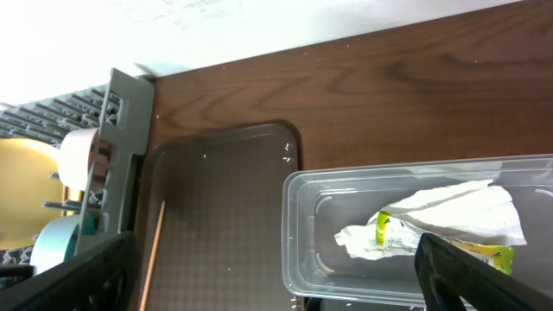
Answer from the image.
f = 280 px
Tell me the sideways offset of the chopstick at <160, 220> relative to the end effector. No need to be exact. Left 20 cm
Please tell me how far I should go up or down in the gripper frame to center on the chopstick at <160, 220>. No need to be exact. Down 24 cm
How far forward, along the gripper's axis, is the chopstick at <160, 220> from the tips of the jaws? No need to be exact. 32 cm
